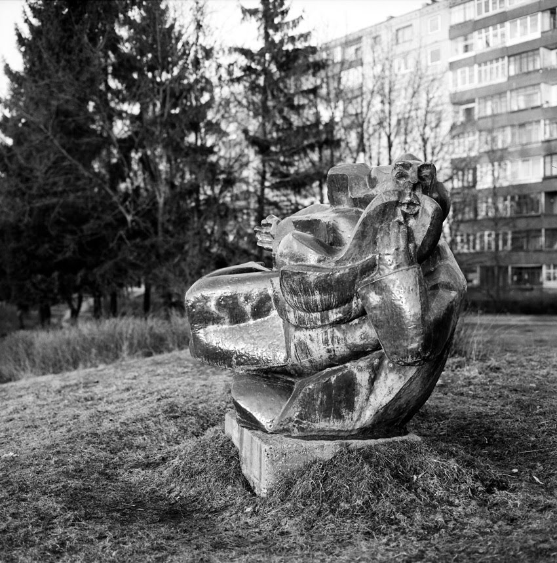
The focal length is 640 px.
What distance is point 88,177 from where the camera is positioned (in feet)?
60.0

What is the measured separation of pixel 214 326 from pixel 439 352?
4.09 feet

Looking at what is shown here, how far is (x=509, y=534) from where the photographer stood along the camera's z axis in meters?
2.70

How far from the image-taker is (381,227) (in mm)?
2955

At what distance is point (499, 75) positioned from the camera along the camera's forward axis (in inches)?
1202

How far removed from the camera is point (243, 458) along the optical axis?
352cm

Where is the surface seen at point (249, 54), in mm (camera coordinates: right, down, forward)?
(-871, -6792, 19047)

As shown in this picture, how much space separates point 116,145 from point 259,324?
15.8 m

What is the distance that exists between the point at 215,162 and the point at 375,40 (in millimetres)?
9539

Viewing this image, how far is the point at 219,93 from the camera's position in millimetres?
18188

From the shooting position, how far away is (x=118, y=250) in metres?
19.0

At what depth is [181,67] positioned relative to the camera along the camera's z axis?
17.4 metres

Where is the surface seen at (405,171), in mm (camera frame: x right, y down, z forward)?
(597, -518, 3002)

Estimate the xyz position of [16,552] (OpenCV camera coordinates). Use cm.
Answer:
(-115, 118, 279)

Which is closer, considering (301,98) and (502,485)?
(502,485)

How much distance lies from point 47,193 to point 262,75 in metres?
7.24

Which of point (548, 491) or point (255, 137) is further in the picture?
point (255, 137)

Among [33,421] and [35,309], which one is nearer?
[33,421]

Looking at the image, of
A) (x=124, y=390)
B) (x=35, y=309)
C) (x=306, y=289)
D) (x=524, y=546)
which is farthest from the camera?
(x=35, y=309)

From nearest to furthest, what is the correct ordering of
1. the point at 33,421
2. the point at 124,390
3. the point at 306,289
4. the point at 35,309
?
the point at 306,289, the point at 33,421, the point at 124,390, the point at 35,309

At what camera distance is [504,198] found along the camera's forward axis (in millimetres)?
28281

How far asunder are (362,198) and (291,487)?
1.52 meters

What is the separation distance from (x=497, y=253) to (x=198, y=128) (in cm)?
1420
